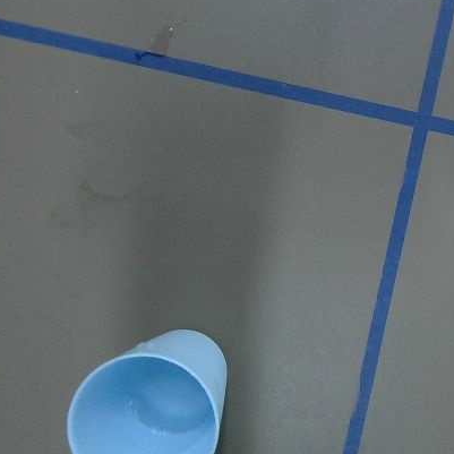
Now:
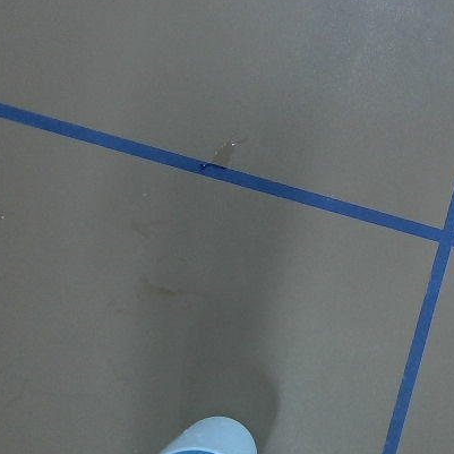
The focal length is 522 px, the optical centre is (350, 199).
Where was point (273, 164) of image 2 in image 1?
[219, 49]
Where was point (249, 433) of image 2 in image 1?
[216, 344]
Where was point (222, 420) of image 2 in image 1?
[184, 332]
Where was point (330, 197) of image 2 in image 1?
[286, 83]
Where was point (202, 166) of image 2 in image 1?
[138, 56]
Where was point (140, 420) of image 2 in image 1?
[98, 339]
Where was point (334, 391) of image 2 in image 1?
[307, 296]
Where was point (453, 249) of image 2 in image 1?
[430, 134]
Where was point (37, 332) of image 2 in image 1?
out of view
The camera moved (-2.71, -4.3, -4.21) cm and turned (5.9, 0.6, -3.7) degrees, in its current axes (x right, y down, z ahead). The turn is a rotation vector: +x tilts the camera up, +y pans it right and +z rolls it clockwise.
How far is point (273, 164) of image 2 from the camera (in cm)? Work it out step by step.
Same point in image 1: (219, 49)
Lens distortion: small
Without the rotation = (219, 49) rotated by (-5.9, -0.6, 3.7) degrees = (224, 97)
Disparity in y = 97 - 164 = -67 px
Pixels from centre = 97 - 199 = -102 px
Depth = (focal length * move down - pixels from centre * move ahead) / disparity = (522 * (-4.3) - (-102) * (-4.21)) / (-67) = (-2244.6 - 429.42) / (-67) = -2674.02 / (-67) = 39.9 cm
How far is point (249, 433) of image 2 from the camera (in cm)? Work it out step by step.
Same point in image 1: (216, 344)
Lens distortion: small
Without the rotation = (216, 344) rotated by (-5.9, -0.6, 3.7) degrees = (194, 395)
Disparity in x = 194 - 249 = -55 px
Pixels from centre = 194 - 350 = -156 px
Depth = (focal length * move right - pixels from centre * move ahead) / disparity = (522 * (-2.71) - (-156) * (-4.21)) / (-55) = (-1414.62 - 656.76) / (-55) = -2071.38 / (-55) = 37.7 cm
